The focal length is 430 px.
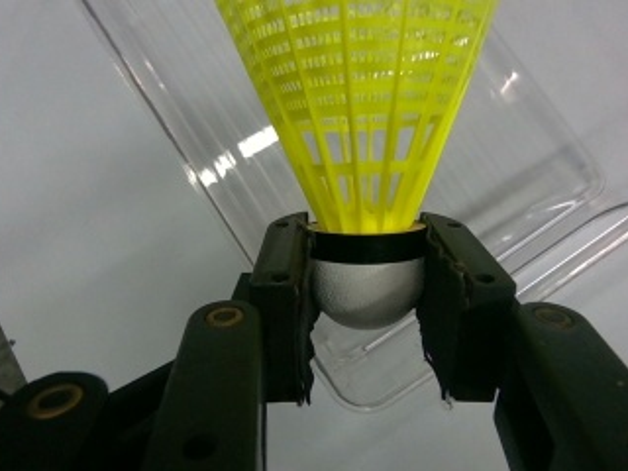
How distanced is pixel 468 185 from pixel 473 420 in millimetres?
107

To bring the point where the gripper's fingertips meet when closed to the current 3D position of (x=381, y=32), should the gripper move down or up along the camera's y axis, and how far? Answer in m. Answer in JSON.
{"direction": "up", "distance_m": 0.040}

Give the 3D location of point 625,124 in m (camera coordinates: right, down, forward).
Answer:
(0.152, -0.054, 0.203)

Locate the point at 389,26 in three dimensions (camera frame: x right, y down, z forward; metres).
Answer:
(0.012, -0.034, 0.068)

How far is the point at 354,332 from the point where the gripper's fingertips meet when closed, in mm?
87

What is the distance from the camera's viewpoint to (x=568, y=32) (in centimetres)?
20.8

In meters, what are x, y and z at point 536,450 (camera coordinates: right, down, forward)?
(0.033, 0.032, 0.062)

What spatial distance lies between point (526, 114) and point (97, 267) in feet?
0.709

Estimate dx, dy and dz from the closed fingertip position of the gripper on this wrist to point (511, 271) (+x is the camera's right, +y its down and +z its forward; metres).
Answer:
(0.079, 0.009, 0.082)

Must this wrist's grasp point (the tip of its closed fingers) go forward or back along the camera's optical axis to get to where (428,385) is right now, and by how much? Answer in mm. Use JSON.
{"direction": "forward", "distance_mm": 76}

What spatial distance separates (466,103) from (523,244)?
7.3 centimetres

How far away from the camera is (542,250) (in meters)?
0.196

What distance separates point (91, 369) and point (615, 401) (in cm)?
20.1

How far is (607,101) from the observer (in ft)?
0.670

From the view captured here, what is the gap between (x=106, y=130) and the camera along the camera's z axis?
8.05 inches

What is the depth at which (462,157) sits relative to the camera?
201 mm

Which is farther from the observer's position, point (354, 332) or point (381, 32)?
point (354, 332)

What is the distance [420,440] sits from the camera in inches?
7.37

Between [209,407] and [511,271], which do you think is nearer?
[209,407]

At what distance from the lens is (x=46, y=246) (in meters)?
0.199

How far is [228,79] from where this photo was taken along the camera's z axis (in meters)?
0.206

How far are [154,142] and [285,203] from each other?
0.069m

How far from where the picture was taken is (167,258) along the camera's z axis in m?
0.198

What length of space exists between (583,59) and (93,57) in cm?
24.1
